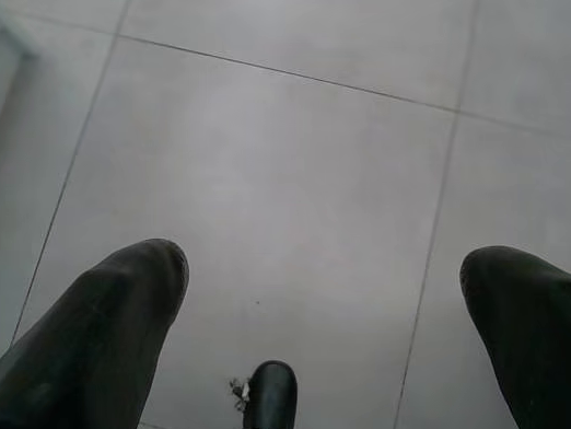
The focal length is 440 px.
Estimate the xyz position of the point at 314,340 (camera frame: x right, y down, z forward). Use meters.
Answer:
(0.041, 0.181, 0.632)

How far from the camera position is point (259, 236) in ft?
2.147

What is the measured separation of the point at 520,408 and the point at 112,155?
687 millimetres

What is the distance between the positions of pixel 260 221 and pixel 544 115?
459 millimetres

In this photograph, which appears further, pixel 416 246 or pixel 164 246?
pixel 416 246

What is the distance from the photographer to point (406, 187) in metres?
0.660

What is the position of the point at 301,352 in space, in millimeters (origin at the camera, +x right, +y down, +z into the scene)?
(22, 197, 630)

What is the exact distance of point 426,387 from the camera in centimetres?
61.7

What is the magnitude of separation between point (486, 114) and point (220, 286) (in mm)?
476

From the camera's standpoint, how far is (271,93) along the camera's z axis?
68.9 centimetres

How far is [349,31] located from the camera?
70.3 centimetres

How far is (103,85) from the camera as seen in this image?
2.301ft

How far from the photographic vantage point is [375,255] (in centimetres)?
64.6

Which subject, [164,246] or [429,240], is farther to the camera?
[429,240]

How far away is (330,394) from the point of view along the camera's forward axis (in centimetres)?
62.1

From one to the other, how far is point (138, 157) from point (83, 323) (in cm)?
65.4

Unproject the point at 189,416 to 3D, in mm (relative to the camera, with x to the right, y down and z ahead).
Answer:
(-135, 283, 617)

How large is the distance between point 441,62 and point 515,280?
0.686 meters

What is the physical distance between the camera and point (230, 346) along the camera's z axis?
633 millimetres
